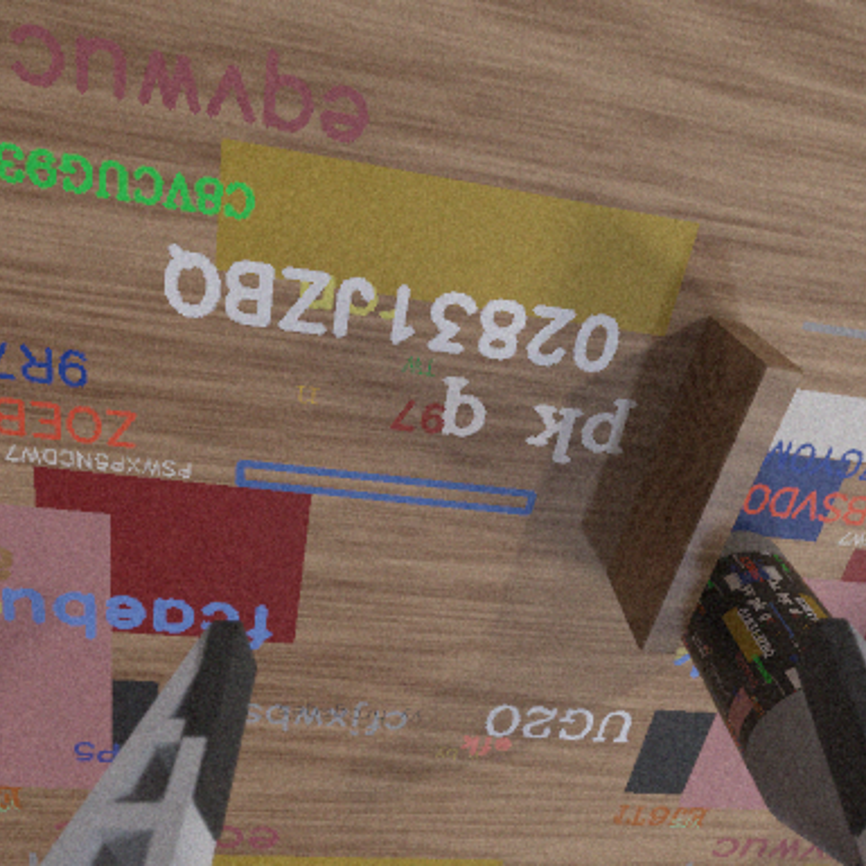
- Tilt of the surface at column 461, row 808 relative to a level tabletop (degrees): 0
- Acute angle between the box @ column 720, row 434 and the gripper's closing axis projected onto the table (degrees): 76
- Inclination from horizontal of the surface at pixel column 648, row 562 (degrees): 90
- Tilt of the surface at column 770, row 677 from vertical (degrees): 0
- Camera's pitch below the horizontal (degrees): 63
